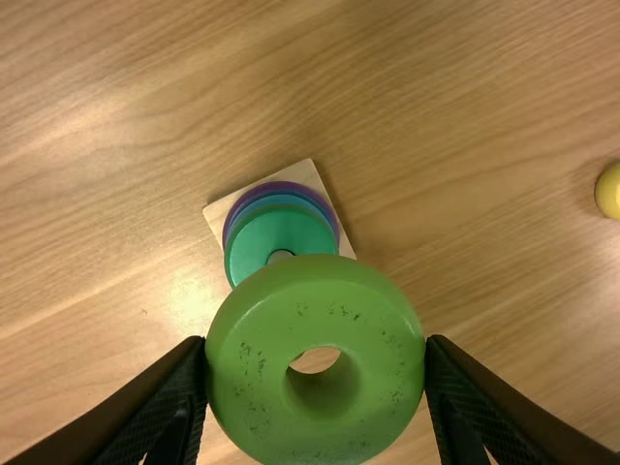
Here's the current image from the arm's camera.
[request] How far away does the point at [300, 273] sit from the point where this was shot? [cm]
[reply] approx. 8.3 cm
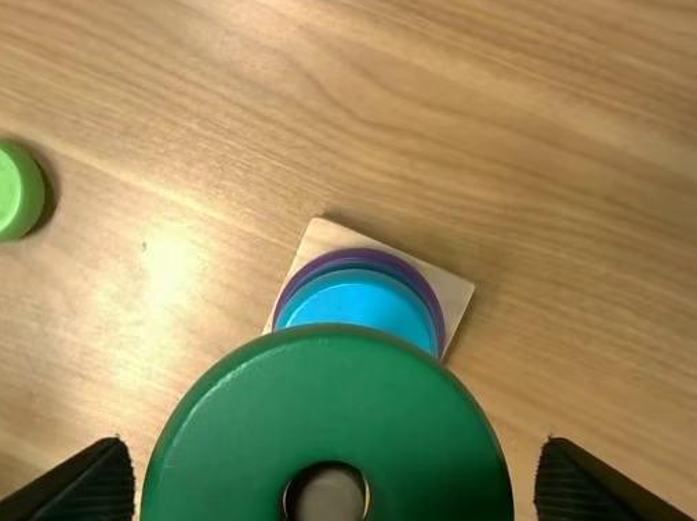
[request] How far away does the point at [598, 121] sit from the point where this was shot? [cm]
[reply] approx. 26.3 cm
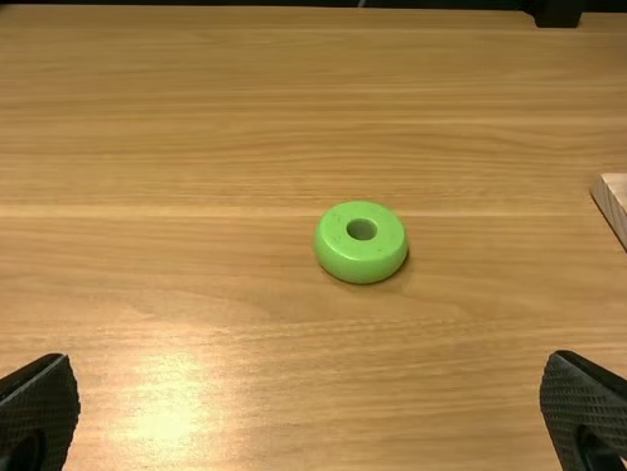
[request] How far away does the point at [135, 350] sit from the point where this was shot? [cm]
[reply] approx. 24.0 cm
